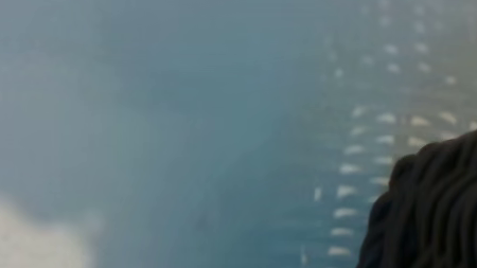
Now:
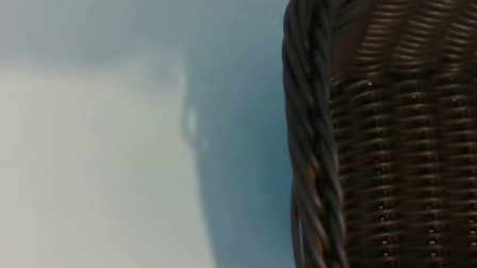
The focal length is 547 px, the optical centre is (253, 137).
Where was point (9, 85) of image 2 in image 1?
out of view
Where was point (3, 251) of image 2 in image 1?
out of view
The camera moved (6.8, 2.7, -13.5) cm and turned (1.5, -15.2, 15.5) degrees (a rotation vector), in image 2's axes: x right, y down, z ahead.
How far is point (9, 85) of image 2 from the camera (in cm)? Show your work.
In image 1: out of view, so can't triangulate
Estimated depth ≈ 39.7 cm
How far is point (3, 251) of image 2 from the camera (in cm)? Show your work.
In image 1: out of view, so can't triangulate
Estimated depth ≈ 38.5 cm
